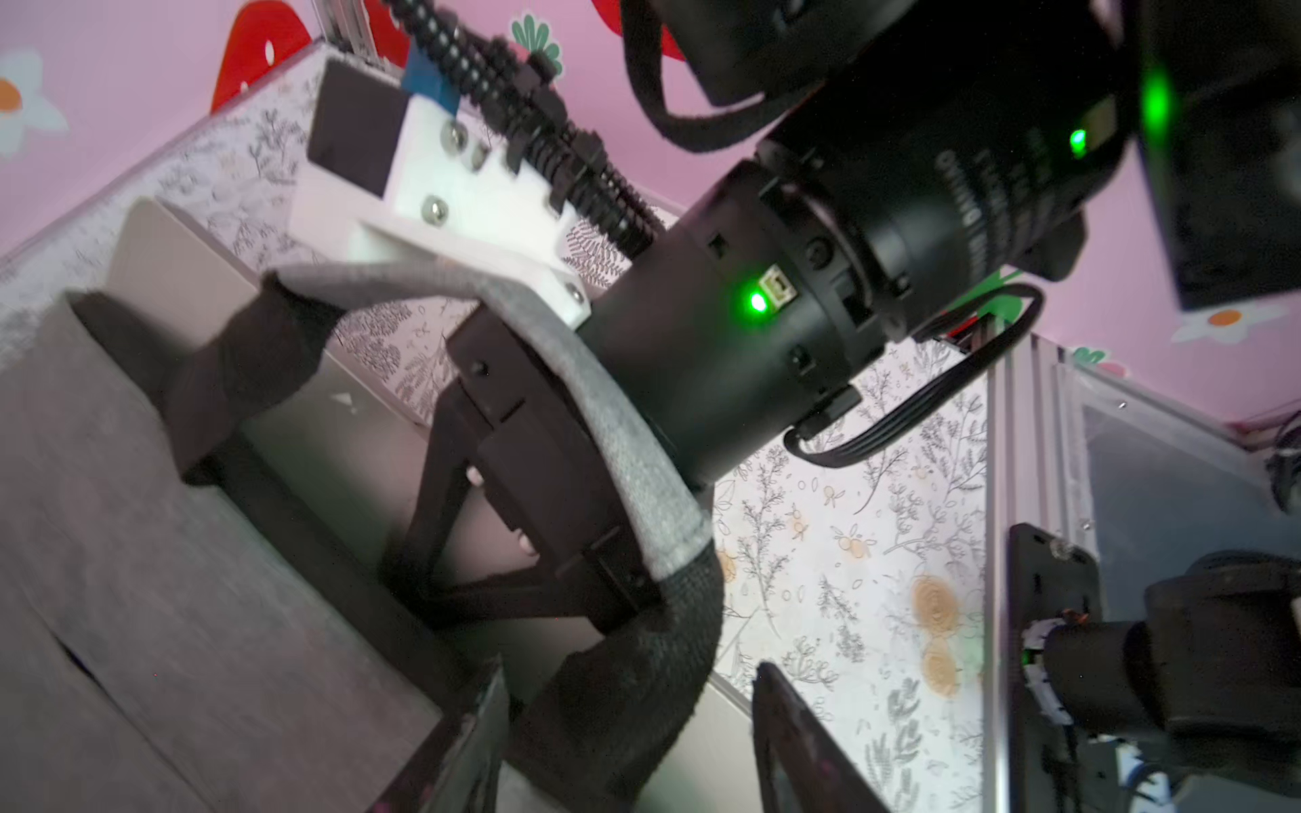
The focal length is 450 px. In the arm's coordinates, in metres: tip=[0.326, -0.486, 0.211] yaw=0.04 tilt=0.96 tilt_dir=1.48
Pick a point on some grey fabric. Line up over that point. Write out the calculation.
Grey fabric: pixel (671, 523)
Going straight down, the gripper lands at: (582, 667)
Error right in the image: about 0.002 m
Error up in the image: about 0.023 m
Image right, in the arm's axes = (cos(yaw), sin(yaw)) = (cos(0.04), sin(0.04)) = (0.999, 0.040)
Image up, in the arm's axes = (-sin(yaw), cos(yaw)) = (-0.040, 0.999)
Move = error right * image right + error up * image up = 0.002 * (0.999, 0.040) + 0.023 * (-0.040, 0.999) = (0.001, 0.023) m
Target = tip + move = (0.326, -0.486) + (0.001, 0.023) = (0.327, -0.463) m
Distance to move = sqrt(0.001^2 + 0.023^2) = 0.023 m
Lined up before the move (within 0.02 m)? 0.023 >= 0.02, so no
